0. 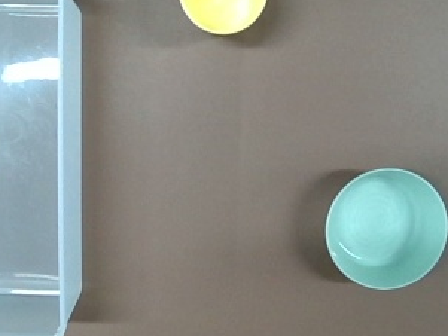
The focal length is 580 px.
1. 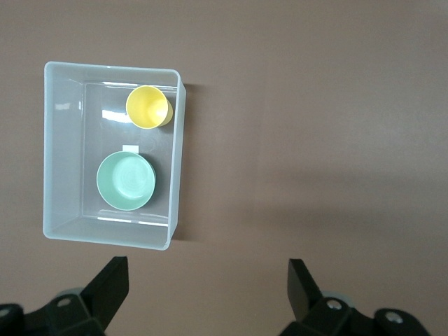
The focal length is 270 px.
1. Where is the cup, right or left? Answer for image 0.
Right
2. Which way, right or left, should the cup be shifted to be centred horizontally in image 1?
Right
